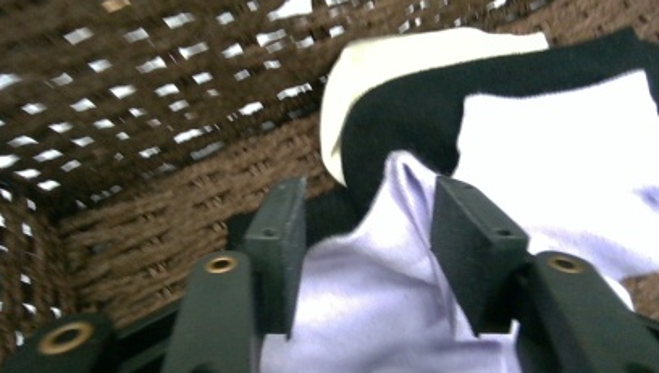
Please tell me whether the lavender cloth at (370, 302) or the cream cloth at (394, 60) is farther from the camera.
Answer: the cream cloth
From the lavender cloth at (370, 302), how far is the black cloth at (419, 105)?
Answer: 0.081 metres
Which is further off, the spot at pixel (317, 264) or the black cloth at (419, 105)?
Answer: the black cloth at (419, 105)
